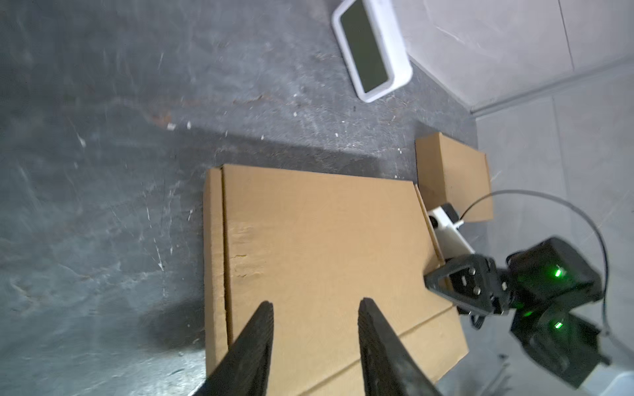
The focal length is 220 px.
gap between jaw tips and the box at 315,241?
4.3 in
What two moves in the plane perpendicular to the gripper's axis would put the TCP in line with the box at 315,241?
right by 0.1 in / down by 1.7 in
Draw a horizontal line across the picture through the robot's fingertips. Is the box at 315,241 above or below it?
above
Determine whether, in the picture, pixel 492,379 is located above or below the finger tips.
below
